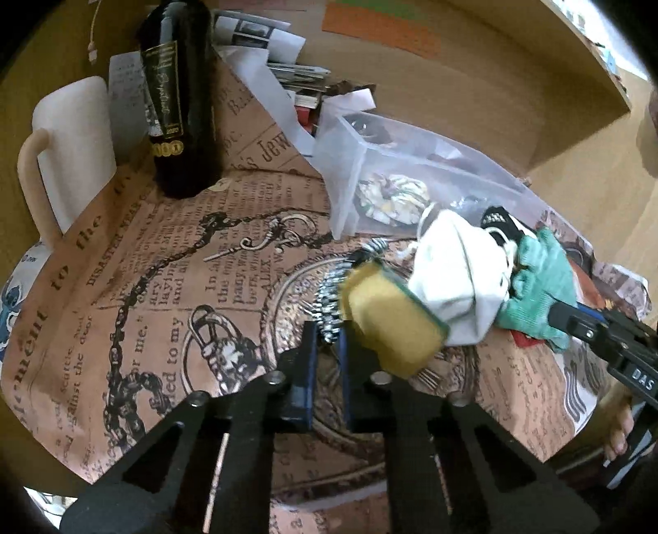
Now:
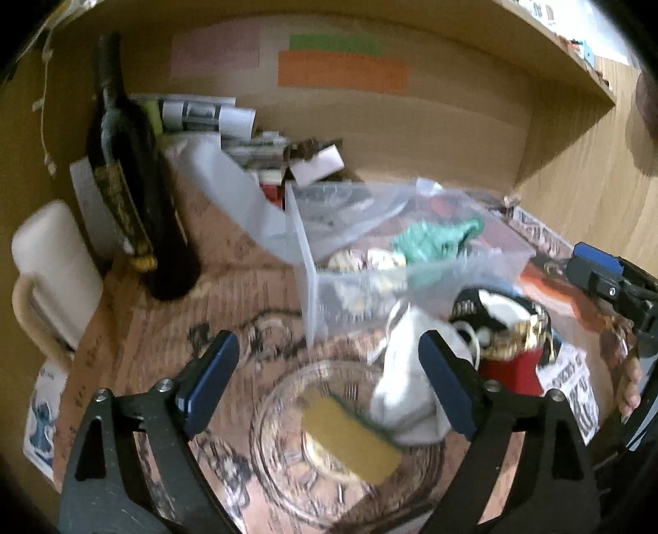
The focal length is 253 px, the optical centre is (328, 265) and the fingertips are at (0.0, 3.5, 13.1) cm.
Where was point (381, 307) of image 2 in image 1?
[407, 217]
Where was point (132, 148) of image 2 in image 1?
[185, 42]
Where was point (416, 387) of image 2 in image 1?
[457, 275]
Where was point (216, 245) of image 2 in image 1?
[245, 145]
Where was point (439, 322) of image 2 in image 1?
[472, 227]
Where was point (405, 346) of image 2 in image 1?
[441, 236]
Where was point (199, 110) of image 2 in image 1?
[252, 27]
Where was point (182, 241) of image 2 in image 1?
[211, 136]
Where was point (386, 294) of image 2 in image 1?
[411, 207]
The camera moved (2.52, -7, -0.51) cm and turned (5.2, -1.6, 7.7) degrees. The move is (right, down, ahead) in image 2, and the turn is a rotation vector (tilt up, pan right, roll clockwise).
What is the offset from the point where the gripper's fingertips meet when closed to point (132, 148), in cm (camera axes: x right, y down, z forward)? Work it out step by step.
Same point in image 1: (185, 42)
Lens distortion: too large to triangulate
Depth: about 15.1 cm
Right of the camera: about -16.9 cm
Down from the camera: about -10.1 cm
From the fingertips = (right, down, depth) - fingertips = (-16.9, -10.1, 15.1) - (0.0, 3.5, 13.1) = (-16.9, -13.6, 2.0) cm
Between the fingers? no
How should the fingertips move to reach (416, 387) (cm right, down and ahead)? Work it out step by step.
Same point in image 1: (457, 275)
Lens distortion: too large to triangulate
Depth: about 13.8 cm
Right of the camera: about 5.5 cm
Down from the camera: about 7.7 cm
From the fingertips = (right, down, depth) - fingertips = (5.5, 7.7, 13.8) - (0.0, 3.5, 13.1) = (5.5, 4.2, 0.7) cm
Between the fingers? no
